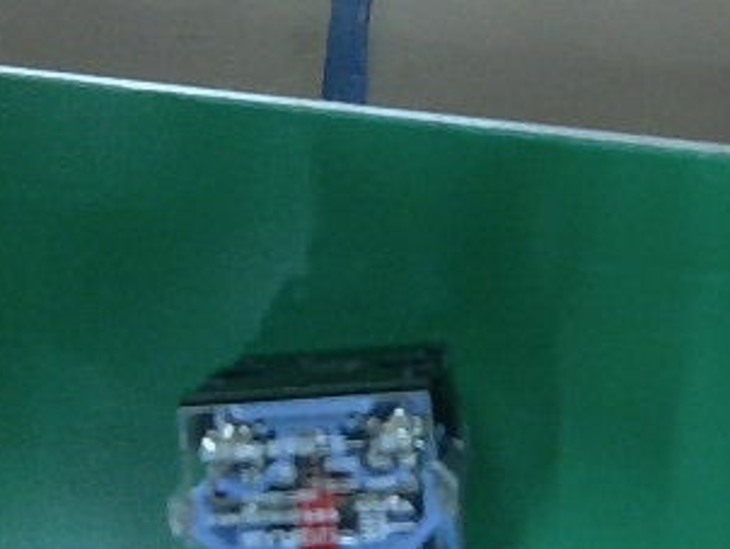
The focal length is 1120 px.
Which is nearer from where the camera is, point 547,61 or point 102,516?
point 102,516

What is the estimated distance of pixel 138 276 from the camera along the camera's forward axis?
176 mm

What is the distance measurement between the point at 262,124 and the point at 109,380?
0.154 feet

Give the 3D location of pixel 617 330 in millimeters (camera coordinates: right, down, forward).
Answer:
(38, 8, 167)

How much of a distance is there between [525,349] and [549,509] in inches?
0.99

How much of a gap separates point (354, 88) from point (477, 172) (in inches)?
2.98

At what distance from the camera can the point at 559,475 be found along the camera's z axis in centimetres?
17.3

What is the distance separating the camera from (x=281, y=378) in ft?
0.536

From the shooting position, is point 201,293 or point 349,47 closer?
point 201,293

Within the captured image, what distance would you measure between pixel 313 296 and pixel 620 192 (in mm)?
49

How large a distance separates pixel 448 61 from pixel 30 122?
9.2cm

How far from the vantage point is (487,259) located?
16.8cm

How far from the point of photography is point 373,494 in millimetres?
151

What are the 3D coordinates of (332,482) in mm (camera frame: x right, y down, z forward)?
(-4, 27, 152)

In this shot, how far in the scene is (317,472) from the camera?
6.01 inches

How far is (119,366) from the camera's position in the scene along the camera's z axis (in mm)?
179

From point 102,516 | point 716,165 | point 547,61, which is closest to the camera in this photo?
point 716,165

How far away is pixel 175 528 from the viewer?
6.80 inches

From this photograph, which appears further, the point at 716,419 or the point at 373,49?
the point at 373,49

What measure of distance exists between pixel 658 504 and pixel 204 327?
0.074 m

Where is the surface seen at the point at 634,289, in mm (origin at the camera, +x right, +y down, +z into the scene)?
(40, 2, 166)

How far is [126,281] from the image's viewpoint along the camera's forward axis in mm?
177

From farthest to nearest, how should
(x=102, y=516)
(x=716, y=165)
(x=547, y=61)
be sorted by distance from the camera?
(x=547, y=61), (x=102, y=516), (x=716, y=165)
